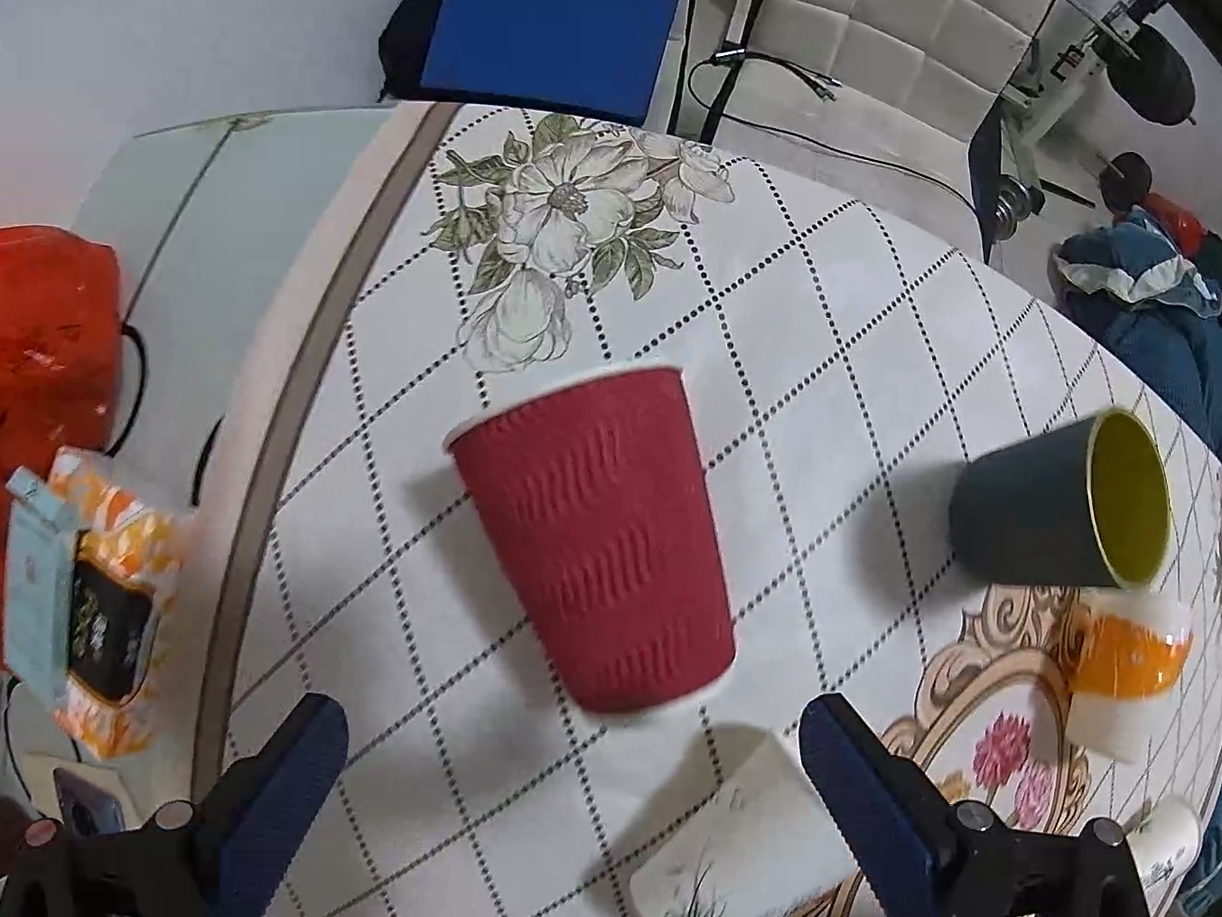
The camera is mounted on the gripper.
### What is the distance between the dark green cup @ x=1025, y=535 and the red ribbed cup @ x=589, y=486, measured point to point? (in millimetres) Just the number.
181

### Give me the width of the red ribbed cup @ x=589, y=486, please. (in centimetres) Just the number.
7.0

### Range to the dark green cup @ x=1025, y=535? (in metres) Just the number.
0.170

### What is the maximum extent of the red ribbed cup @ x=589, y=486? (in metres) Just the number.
0.103

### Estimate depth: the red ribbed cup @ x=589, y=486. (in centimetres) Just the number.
15.9

